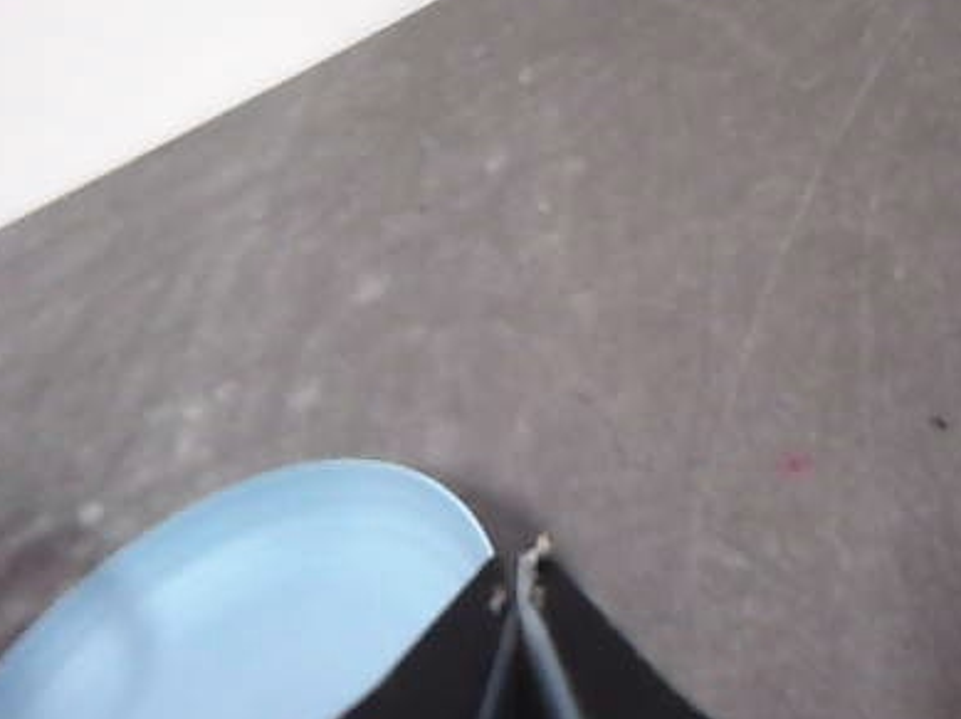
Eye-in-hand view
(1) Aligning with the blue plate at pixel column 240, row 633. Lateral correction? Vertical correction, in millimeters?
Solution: 86mm to the left, then 129mm down
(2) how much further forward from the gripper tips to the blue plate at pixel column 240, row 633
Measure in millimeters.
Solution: 178mm
